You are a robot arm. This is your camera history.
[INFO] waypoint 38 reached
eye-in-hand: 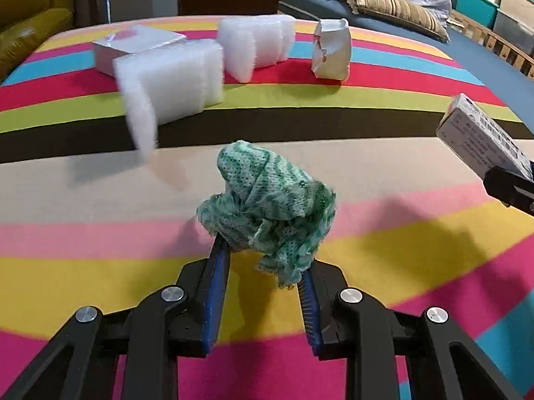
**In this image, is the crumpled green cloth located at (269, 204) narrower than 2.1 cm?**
nope

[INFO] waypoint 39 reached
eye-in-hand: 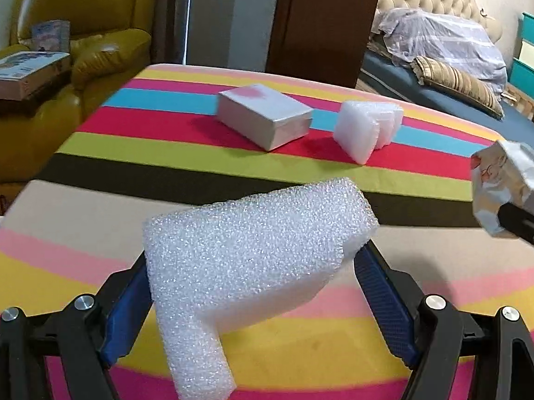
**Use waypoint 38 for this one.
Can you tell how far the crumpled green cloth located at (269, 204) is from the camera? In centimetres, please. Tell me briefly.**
10.1 cm from the camera.

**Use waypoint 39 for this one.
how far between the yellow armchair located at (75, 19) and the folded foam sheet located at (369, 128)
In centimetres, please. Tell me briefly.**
Straight line: 143.8 cm.

